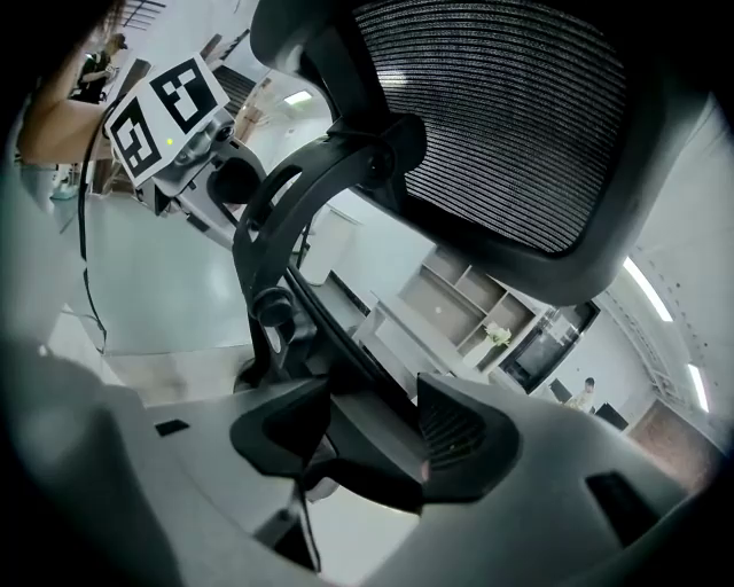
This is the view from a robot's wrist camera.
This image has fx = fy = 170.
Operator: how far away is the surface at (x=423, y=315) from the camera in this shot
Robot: 4.5 feet
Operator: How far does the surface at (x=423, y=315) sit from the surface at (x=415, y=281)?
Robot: 1.0 feet
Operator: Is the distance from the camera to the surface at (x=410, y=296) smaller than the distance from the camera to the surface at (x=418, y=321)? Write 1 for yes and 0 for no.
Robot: 0
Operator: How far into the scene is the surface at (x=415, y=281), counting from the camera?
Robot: 4.7 feet
